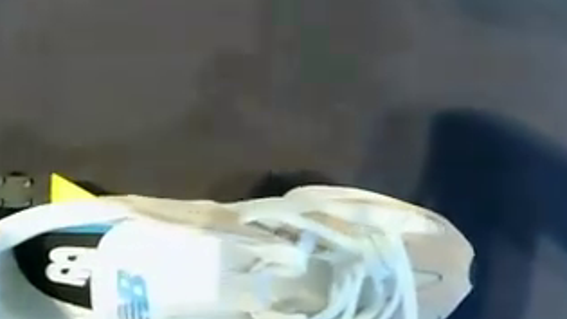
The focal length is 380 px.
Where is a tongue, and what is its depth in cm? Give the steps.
Location: (175, 292)
Opposite edges: (92, 289), (324, 299)
Size in the image = √((324 - 92)² + (299 - 289)²) = 232 px
Physical size ≈ 10.2 cm
Distance from the camera = focal length × physical size / size in the image = 380 × 10.2 / 232 = 16.7 cm
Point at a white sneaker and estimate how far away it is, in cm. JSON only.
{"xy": [263, 289], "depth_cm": 16.2}
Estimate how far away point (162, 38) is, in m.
0.252
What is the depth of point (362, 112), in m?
0.246
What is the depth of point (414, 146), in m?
0.245
